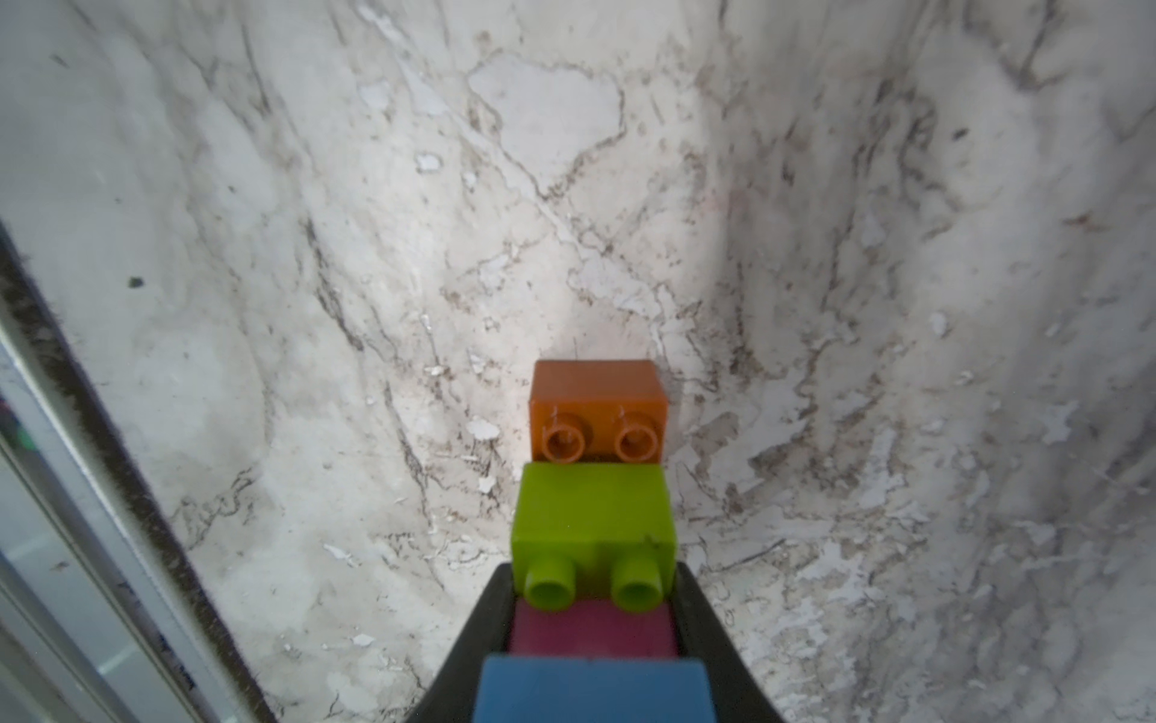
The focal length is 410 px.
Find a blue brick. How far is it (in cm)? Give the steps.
Pixel: (531, 688)
Edge pixels: (479, 688), (709, 688)
Size in the image = 709 - 479 = 230 px
Physical size ≈ 3.1 cm
Depth = focal length * physical size / size in the image = 410 * 3.1 / 230 = 5.5 cm
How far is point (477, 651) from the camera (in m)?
0.064
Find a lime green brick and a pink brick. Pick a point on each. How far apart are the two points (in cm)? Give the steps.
Lime green brick: at (592, 538), depth ≈ 7.2 cm
Pink brick: at (592, 628), depth ≈ 7.3 cm
Gap across the image ≈ 1.5 cm
Depth gap = 7.3 - 7.2 = 0.1 cm
Distance = sqrt(gap across the image^2 + depth gap^2) = sqrt(1.5^2 + 0.1^2) = 1.5 cm
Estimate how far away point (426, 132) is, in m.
0.085
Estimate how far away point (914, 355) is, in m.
0.111
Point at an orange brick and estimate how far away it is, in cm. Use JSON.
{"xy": [599, 405], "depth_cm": 8.5}
